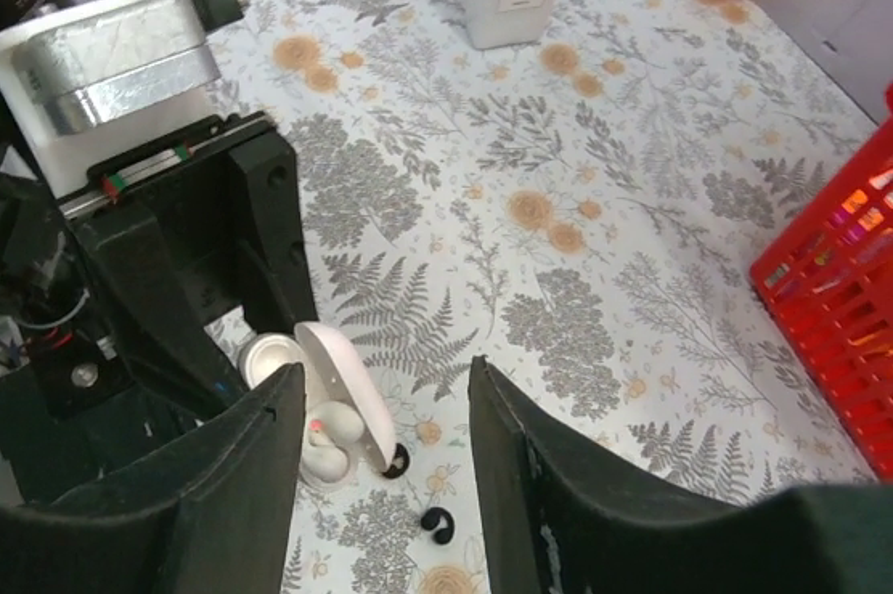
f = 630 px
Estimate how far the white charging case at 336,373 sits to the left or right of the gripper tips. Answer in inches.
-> left: 0.8 inches
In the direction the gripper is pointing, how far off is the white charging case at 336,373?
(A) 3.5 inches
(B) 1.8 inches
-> (B) 1.8 inches
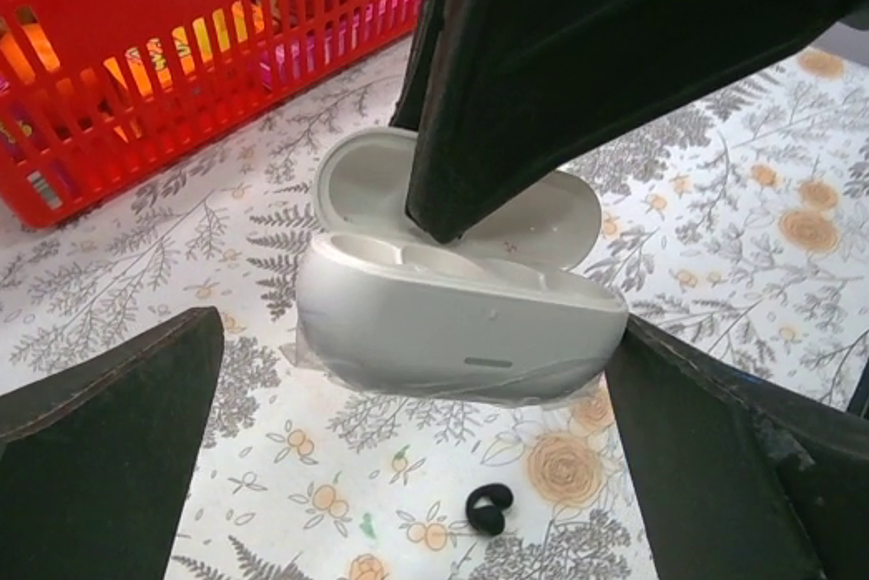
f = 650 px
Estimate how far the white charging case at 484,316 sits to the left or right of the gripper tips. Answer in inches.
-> right: 0.5 inches
